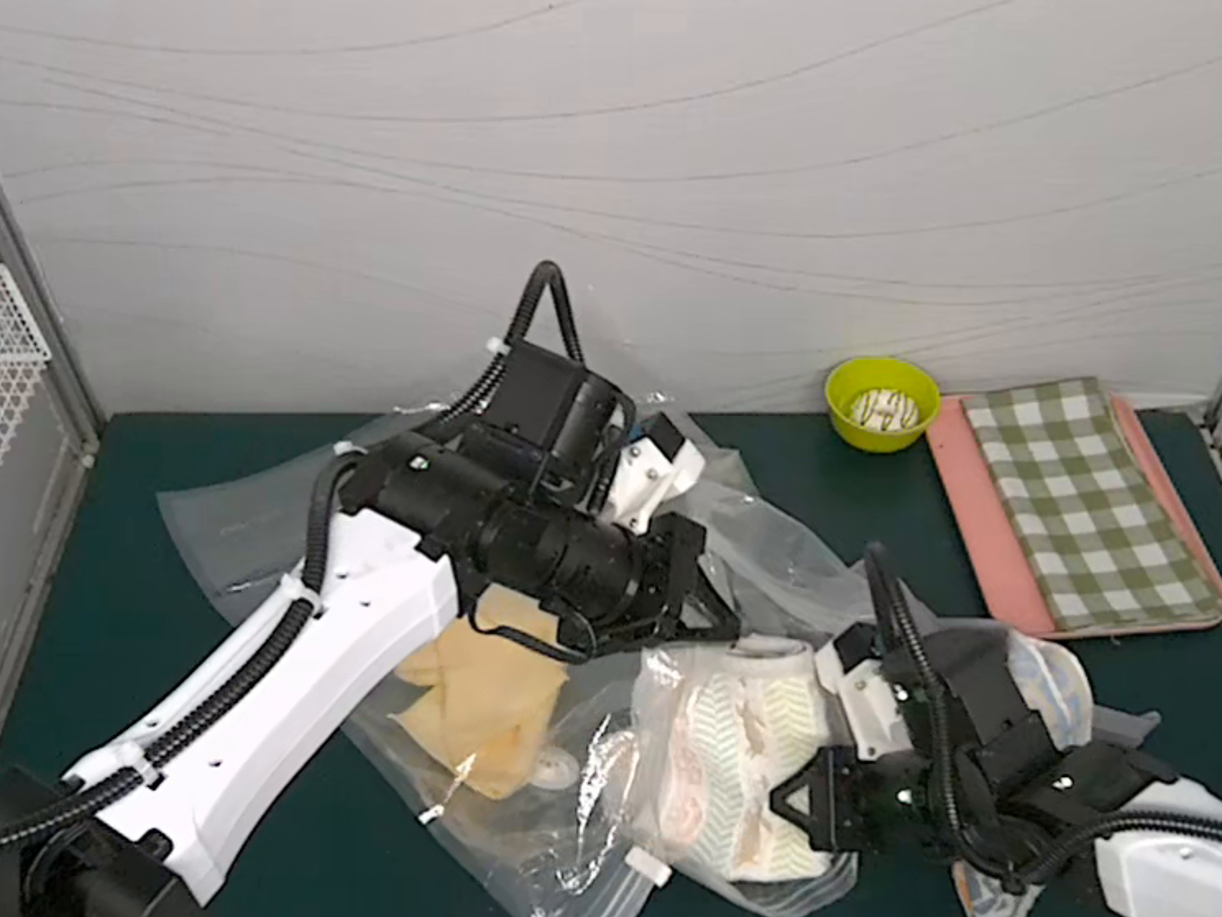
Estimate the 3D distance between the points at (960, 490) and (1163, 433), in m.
0.247
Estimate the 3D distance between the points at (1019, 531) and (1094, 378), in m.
0.225
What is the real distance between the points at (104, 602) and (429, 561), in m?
0.668
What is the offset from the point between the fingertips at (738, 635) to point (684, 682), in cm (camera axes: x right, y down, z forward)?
-3.7, 2.5, -4.0
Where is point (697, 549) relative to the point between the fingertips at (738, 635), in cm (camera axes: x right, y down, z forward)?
-3.1, -5.5, -7.2
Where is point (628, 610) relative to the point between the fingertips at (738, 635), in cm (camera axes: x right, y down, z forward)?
-7.0, -2.0, -7.3
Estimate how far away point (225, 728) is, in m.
0.485
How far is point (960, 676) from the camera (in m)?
0.665
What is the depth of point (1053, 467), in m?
1.198
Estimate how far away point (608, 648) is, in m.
0.718
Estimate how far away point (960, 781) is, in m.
0.667
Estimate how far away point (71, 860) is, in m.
0.501
